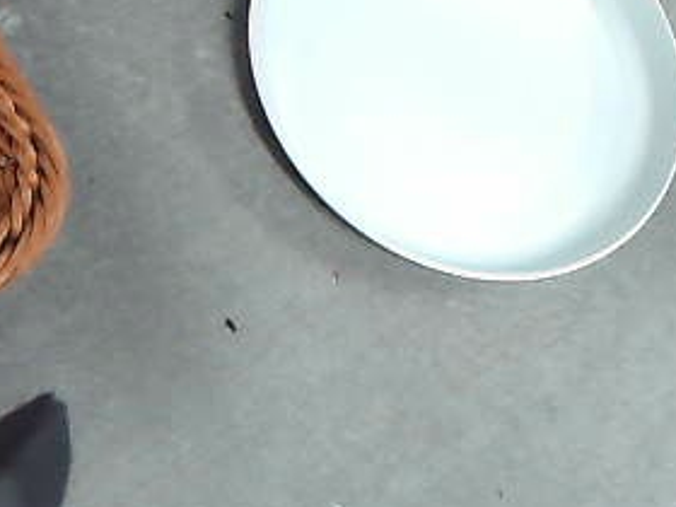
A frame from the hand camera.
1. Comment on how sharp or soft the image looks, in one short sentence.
The image looks somewhat soft and low in detail.
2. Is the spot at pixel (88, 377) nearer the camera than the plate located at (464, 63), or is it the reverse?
the spot at pixel (88, 377)
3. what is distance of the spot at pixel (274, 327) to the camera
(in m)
0.397 meters
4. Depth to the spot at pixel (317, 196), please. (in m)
0.416 meters
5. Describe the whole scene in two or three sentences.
A large round white dish with a raised rim sits on a gray surface, partly cut off at the top and right. Part of an orange-brown woven item shows at the left edge, and a dark pointed shape is visible in the lower left corner. A few small dark specks are scattered on the surface.
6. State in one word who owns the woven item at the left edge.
Unknown
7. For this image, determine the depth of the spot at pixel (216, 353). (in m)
0.389 meters
